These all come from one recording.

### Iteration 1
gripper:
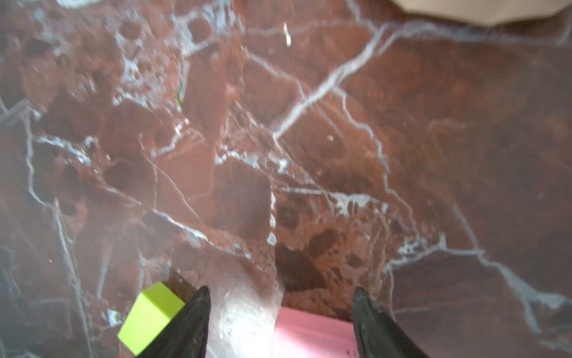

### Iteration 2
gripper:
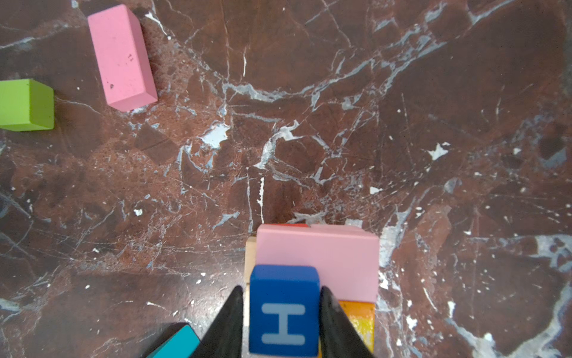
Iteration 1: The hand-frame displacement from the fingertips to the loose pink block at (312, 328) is 17mm right, 16mm down and 5mm back.
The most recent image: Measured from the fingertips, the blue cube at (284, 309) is 12mm away.
